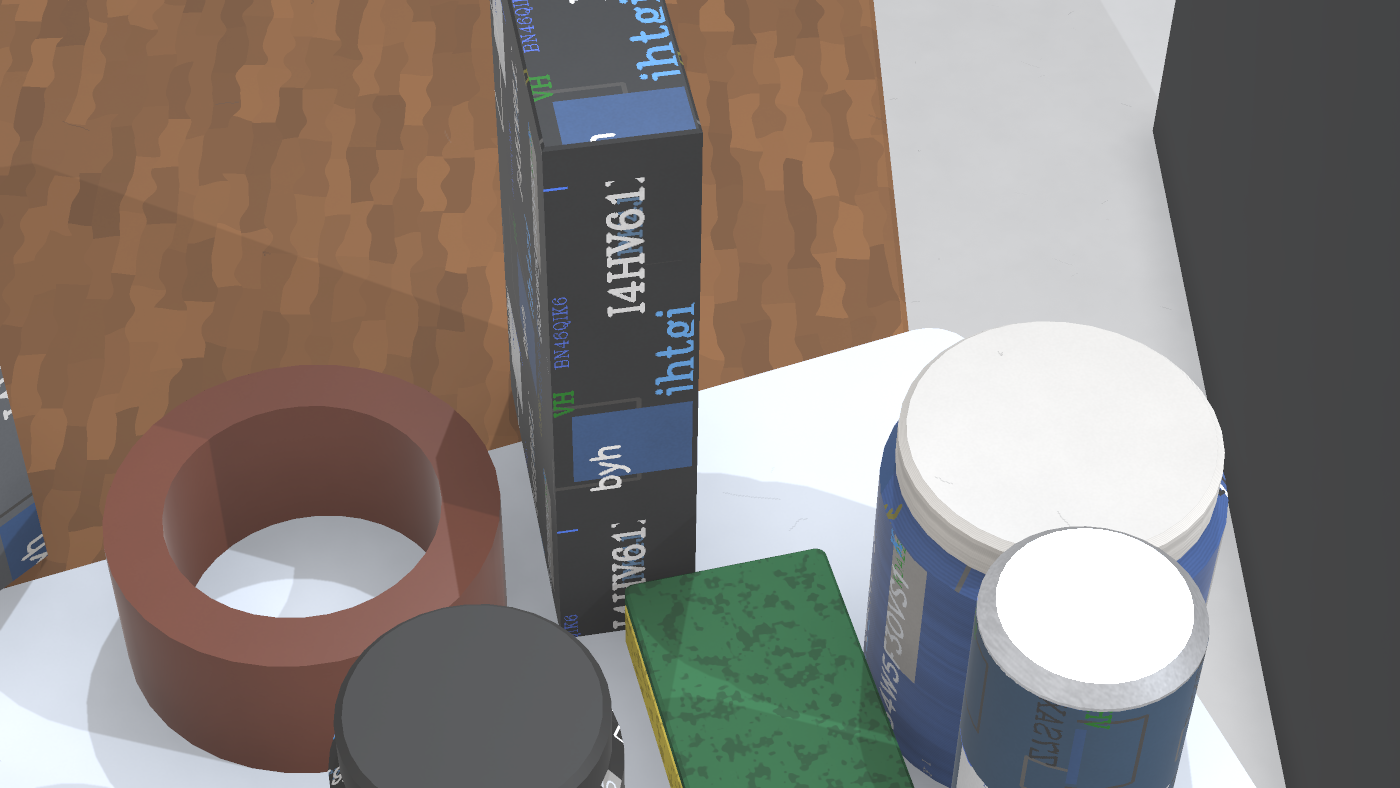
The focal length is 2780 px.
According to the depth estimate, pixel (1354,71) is 1647 mm from the camera.
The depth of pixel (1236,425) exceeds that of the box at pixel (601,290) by 1284 mm.
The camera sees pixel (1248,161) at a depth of 1929 mm.
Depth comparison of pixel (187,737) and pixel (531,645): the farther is pixel (187,737).
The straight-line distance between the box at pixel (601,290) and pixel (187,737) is 183 mm.
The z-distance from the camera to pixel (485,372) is 863 mm.
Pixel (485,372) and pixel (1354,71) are 924 mm apart.
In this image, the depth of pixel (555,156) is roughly 656 mm.
